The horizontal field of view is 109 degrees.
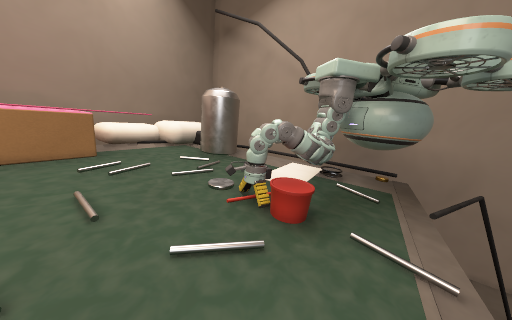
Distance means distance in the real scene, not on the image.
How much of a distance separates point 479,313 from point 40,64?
2129 millimetres

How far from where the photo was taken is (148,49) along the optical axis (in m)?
1.688

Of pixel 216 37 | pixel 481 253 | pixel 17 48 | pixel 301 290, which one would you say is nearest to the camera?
pixel 301 290

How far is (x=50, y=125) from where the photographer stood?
0.780 meters

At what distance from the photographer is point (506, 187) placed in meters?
1.180

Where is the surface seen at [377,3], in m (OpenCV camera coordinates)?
(0.925, -1.192, 1.399)

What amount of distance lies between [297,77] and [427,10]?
0.964 metres

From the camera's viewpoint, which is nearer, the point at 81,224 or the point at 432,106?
the point at 81,224

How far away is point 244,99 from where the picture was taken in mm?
2157

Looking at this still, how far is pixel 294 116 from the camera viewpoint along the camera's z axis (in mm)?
1863

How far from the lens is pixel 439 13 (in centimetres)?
123.4

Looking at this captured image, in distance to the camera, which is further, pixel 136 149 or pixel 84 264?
pixel 136 149

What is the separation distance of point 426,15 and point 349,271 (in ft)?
5.973

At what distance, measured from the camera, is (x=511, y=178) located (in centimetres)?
116.4

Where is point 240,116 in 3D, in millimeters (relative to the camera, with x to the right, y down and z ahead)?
(-187, -526, 2220)

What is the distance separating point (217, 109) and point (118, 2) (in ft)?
4.182

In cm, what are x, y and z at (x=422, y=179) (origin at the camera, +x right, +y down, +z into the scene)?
(126.5, 14.8, 139.6)

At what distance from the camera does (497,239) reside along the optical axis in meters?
1.231

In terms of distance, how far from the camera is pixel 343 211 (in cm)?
58.7

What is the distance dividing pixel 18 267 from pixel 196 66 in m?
2.265

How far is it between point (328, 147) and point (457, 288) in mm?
390

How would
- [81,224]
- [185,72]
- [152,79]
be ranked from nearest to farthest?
[81,224] < [152,79] < [185,72]

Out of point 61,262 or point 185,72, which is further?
point 185,72
